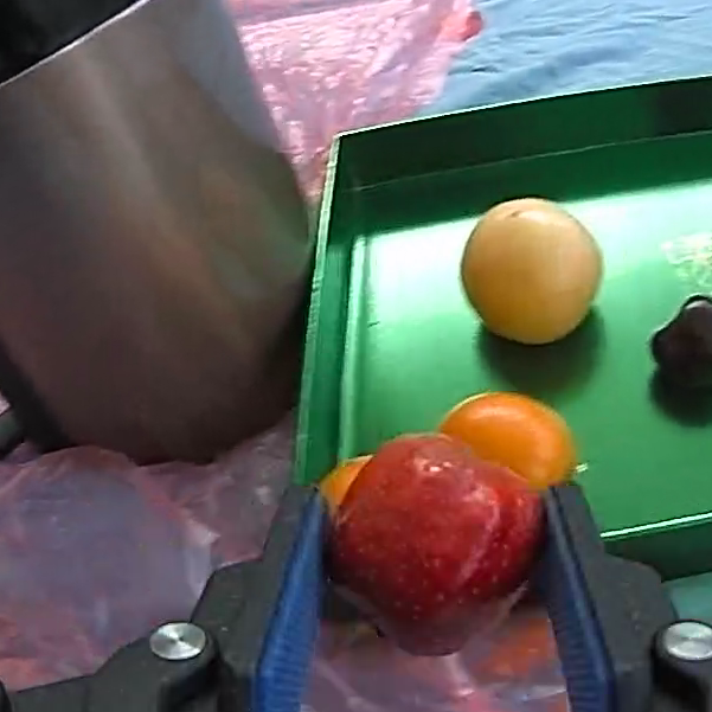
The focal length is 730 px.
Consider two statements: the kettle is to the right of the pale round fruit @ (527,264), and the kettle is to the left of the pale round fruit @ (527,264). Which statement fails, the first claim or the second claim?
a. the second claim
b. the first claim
b
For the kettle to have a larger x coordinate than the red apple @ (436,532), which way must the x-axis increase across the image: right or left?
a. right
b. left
b
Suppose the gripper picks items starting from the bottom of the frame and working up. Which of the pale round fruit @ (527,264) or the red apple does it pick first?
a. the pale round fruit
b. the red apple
b
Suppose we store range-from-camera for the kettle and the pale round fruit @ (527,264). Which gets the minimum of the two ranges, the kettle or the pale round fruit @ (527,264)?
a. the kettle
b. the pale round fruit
a
